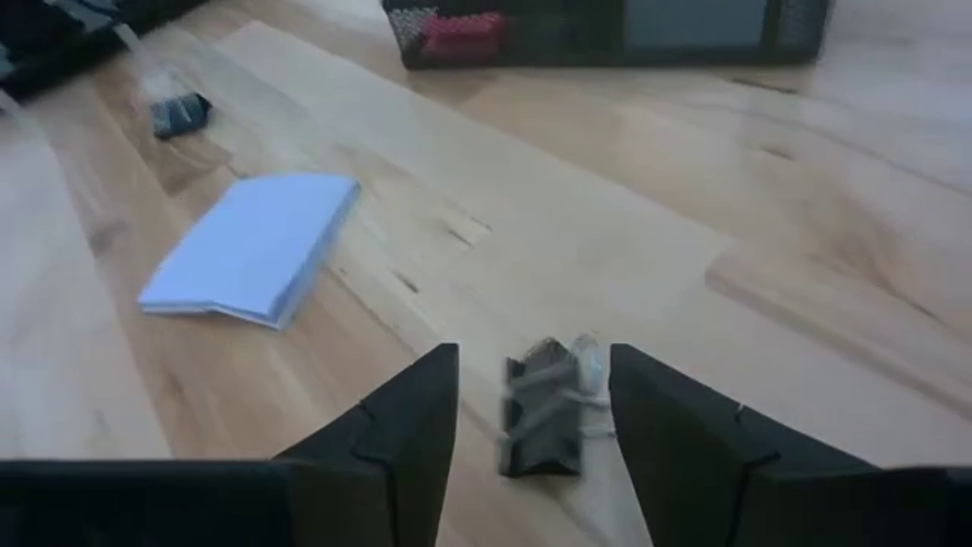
claw alignment to the tiny black binder clip at (539, 409)	right by 0.3 centimeters, then down by 2.1 centimeters
forward gap from the jaw tips along the tool axis to the tiny black binder clip at (539, 409)	1.2 centimeters
